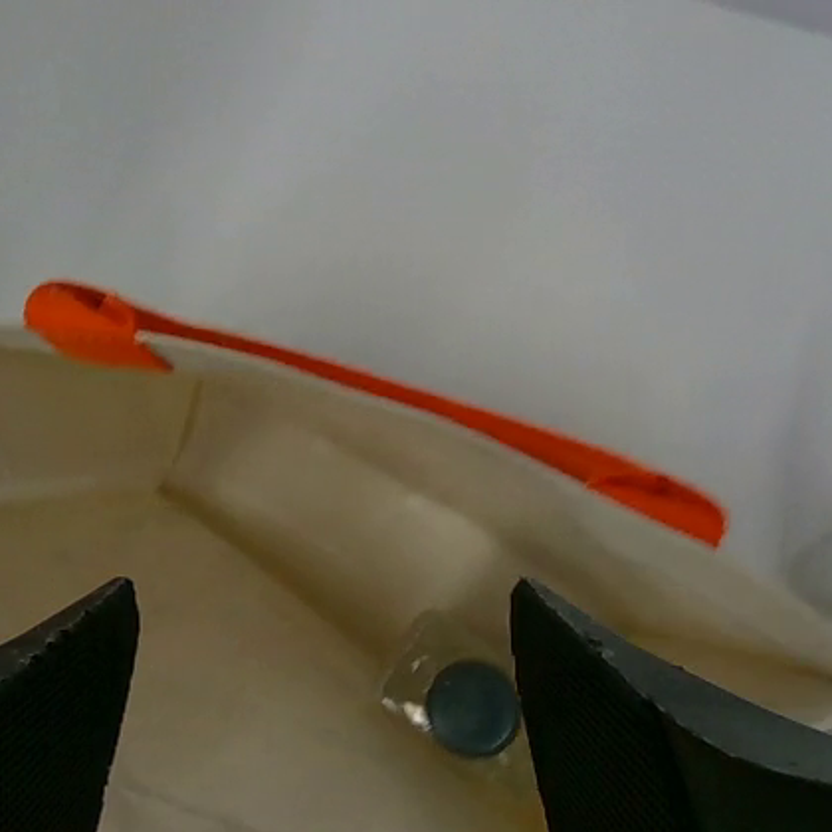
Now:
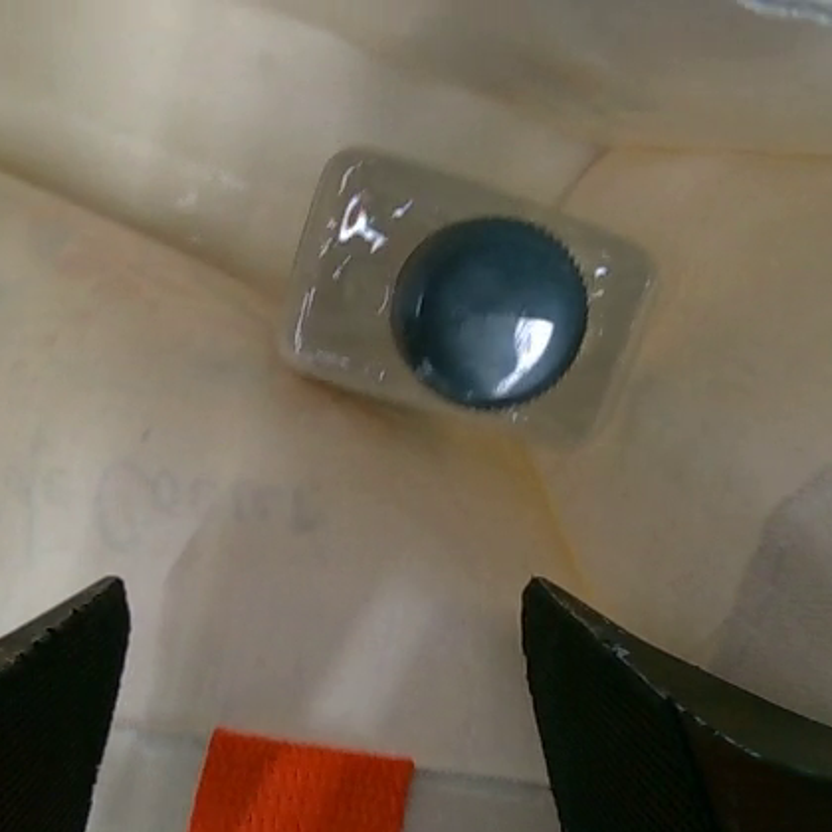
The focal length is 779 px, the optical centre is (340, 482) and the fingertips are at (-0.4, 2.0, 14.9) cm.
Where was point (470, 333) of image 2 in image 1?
[458, 712]
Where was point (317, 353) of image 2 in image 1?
[382, 700]
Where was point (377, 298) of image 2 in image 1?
[424, 683]
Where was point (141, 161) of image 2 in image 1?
[339, 567]
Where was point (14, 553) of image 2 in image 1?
[218, 740]
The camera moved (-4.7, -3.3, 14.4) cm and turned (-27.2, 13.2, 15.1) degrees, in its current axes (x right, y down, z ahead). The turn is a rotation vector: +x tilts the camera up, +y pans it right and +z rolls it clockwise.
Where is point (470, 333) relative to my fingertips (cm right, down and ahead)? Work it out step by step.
Match in image 1: (458, 712)
Lens distortion: small
With the camera's turn undone = (458, 712) rotated by (27.2, -13.2, -15.1) degrees = (281, 322)
Disparity in x = 281 - 470 = -189 px
Pixels from centre = 281 - 340 = -59 px
Depth = (focal length * move right - pixels from centre * move ahead) / disparity = (779 * (-4.7) - (-59) * 14.4) / (-189) = (-3661.3 - (-849.6)) / (-189) = -2811.7 / (-189) = 14.9 cm
Right of the camera = (x - centre x) * depth / focal length = (470 - 340) * 14.9 / 779 = 2.5 cm
Down from the camera = (y - centre y) * depth / focal length = (333 - 482) * 14.9 / 779 = -2.8 cm
From the fingertips = (right, down, depth) - fingertips = (2.5, -2.8, 14.9) - (-0.4, 2.0, 14.9) = (2.9, -4.8, 0.0) cm
Would the fingertips close on that exact spot? no
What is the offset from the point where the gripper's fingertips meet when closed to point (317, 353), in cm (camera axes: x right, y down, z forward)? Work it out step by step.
Match in image 1: (382, 700)
Lens distortion: small
With the camera's turn undone = (382, 700) rotated by (27.2, -13.2, -15.1) degrees = (206, 331)
Disparity in x = 206 - 317 = -111 px
Pixels from centre = 206 - 340 = -134 px
Depth = (focal length * move right - pixels from centre * move ahead) / disparity = (779 * (-4.7) - (-134) * 14.4) / (-111) = (-3661.3 - (-1929.6)) / (-111) = -1731.7 / (-111) = 15.6 cm
Right of the camera = (x - centre x) * depth / focal length = (317 - 340) * 15.6 / 779 = -0.5 cm
Down from the camera = (y - centre y) * depth / focal length = (353 - 482) * 15.6 / 779 = -2.6 cm
From the fingertips = (right, down, depth) - fingertips = (-0.5, -2.6, 15.6) - (-0.4, 2.0, 14.9) = (-0.1, -4.6, 0.7) cm
Would the fingertips close on that exact spot? no
